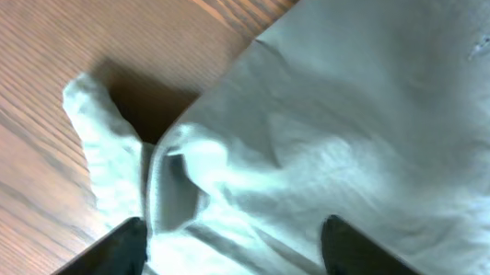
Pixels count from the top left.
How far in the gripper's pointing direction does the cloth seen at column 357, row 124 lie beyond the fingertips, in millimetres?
~149 mm.
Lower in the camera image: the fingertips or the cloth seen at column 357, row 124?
The fingertips.
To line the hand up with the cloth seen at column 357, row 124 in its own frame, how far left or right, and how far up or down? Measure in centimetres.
10.1 cm to the right; 3.4 cm down.
